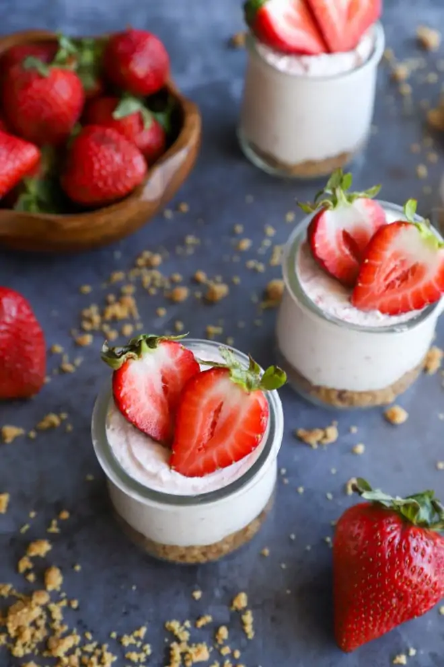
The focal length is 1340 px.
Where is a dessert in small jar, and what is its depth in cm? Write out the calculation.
Location: (189, 444)
Endpoints: (175, 339), (203, 561)
Apparent size = √((203 − 175)² + (561 − 339)²) = 224 px
Real size ≈ 8.2 cm
Distance from the camera = focal length × real size ÷ apparent size = 1340 × 8.2 ÷ 224 = 49.1 cm
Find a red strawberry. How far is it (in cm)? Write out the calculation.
Location: (222, 415)
Endpoints: (180, 473), (257, 365)
Apparent size = √((257 − 180)² + (473 − 365)²) = 133 px
Real size ≈ 4.8 cm
Distance from the camera = focal length × real size ÷ apparent size = 1340 × 4.8 ÷ 133 = 48.4 cm
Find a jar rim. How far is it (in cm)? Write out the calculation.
Location: (174, 498)
Endpoints: (97, 459), (282, 436)
Apparent size = √((282 − 97)² + (459 − 436)²) = 186 px
Real size ≈ 6.9 cm
Distance from the camera = focal length × real size ÷ apparent size = 1340 × 6.9 ÷ 186 = 49.7 cm
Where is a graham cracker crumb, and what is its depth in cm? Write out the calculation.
Location: (318, 436)
Endpoints: (297, 437), (338, 434)
Apparent size = √((338 − 297)² + (437 − 434)²) = 41 px
Real size ≈ 1.7 cm
Distance from the camera = focal length × real size ÷ apparent size = 1340 × 1.7 ÷ 41 = 55.6 cm
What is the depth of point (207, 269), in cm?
61.9
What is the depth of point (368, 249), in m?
0.520
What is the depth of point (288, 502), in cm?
55.0
